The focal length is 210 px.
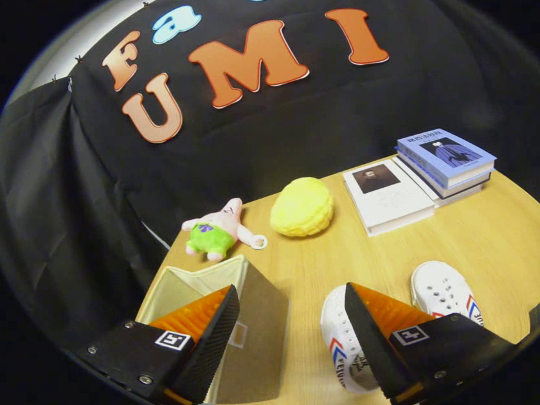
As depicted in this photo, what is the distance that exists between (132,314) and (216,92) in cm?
124.2

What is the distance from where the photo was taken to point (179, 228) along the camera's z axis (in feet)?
3.58

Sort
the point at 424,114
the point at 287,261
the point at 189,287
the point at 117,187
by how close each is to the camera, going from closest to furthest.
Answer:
the point at 189,287 → the point at 287,261 → the point at 424,114 → the point at 117,187

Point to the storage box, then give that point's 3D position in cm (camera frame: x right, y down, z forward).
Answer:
(260, 325), at (-1.7, 19.0, 23.9)

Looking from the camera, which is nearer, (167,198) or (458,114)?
(458,114)

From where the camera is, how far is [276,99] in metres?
0.68

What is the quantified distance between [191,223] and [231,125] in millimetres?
445

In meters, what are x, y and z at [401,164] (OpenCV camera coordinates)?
(0.397, -0.135, 0.543)

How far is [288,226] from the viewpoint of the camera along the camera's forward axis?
18.26 inches

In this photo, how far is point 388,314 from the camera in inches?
3.40

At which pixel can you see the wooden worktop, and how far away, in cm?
(452, 243), 29.2 cm

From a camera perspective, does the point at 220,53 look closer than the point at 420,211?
No

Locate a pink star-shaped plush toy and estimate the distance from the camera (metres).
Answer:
(216,227), 0.539 metres

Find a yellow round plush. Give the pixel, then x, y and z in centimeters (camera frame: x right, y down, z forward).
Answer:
(302, 207), at (7.1, 1.2, 45.6)

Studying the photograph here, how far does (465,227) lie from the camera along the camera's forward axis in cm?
29.7

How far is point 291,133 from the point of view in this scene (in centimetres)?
74.6

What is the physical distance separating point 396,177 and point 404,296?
367mm

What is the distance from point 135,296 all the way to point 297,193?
3.525 ft

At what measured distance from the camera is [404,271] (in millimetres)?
306

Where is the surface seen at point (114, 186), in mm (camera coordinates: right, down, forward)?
(-833, -92, 896)

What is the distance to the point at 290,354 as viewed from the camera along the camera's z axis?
25.7 cm
